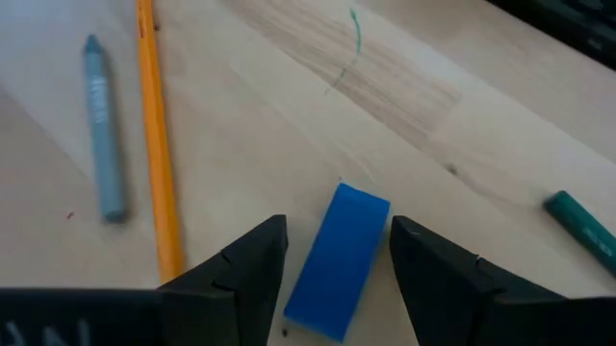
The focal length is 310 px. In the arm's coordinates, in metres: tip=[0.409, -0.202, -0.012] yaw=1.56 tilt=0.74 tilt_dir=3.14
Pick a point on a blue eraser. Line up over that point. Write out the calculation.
Blue eraser: at (339, 248)
Where the gripper would land: (339, 230)
Gap right in the picture ≈ -0.001 m
Gap up in the picture ≈ -0.008 m
Picture right, in the arm's axes = (cos(yaw), sin(yaw)) = (cos(1.56), sin(1.56)) = (0.011, 1.000)
Picture up, in the arm's axes = (-sin(yaw), cos(yaw)) = (-1.000, 0.011)
Move = gap right · picture right + gap up · picture up = -0.001 · (0.011, 1.000) + (-0.008) · (-1.000, 0.011) = (0.008, -0.001) m
Target = tip + move = (0.409, -0.202) + (0.008, -0.001) = (0.417, -0.203) m
Distance to move = √(0.008² + (-0.001)²) = 0.008 m
Lined up before the move (within 0.02 m)? 0.008 < 0.02, so yes
